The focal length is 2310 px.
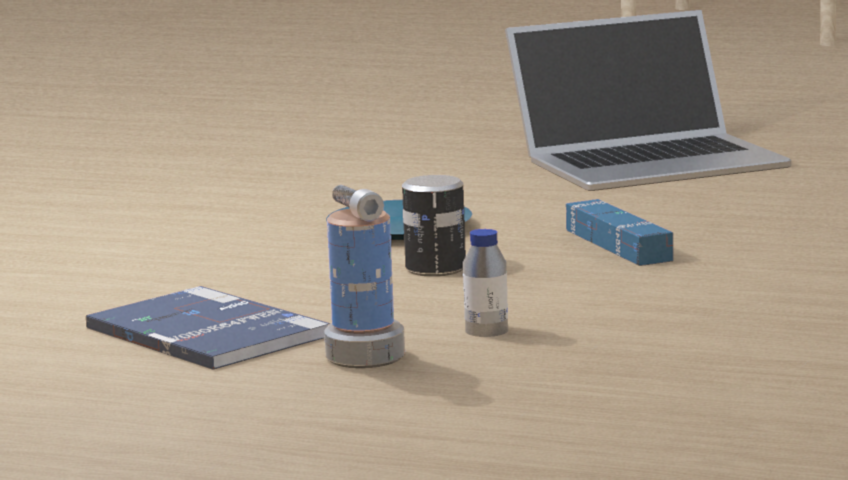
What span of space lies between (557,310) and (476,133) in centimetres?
100.7

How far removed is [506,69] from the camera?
13.511ft

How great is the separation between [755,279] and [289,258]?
583 millimetres

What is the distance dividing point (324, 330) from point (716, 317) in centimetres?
43.4

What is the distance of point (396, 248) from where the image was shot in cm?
290.6

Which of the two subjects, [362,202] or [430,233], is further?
[430,233]

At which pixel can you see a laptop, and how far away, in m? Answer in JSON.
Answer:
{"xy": [626, 102], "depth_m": 3.420}

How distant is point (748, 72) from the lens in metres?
4.001

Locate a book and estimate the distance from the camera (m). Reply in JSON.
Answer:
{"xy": [207, 327], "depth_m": 2.539}

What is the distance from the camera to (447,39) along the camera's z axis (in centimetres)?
446.1

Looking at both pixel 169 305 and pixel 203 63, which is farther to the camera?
pixel 203 63

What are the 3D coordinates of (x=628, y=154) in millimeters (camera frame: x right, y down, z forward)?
(295, -123, 3332)

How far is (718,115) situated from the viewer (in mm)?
3460

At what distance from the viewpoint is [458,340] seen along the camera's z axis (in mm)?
2508

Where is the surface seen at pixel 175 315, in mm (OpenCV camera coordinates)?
(-279, 85, 2590)

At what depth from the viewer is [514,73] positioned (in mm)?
3381

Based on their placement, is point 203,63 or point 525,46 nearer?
point 525,46

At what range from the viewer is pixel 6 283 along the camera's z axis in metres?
2.811

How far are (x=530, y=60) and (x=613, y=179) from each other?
0.293 meters
